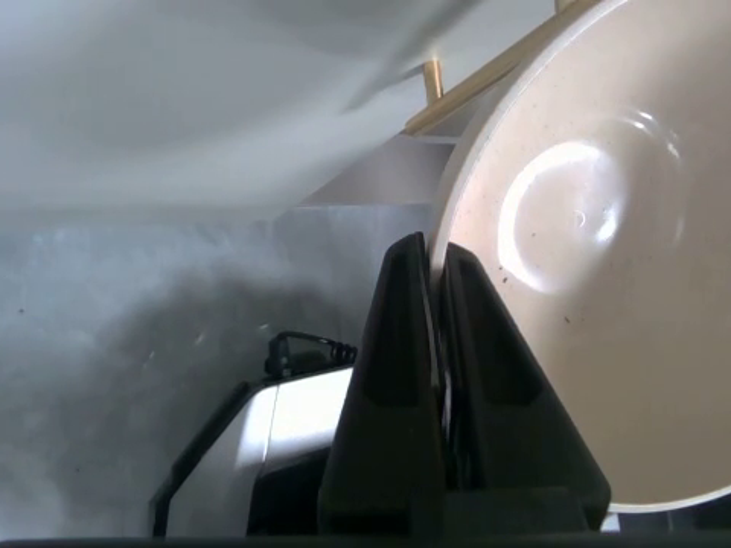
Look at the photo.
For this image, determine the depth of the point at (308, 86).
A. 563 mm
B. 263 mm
B
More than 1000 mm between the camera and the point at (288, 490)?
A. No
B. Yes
A
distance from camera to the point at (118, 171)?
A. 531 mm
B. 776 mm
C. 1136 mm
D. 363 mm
D
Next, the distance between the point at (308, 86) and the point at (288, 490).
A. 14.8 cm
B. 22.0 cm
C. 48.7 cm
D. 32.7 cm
C
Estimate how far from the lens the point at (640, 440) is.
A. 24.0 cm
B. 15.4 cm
B
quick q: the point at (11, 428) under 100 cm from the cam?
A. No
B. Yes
B
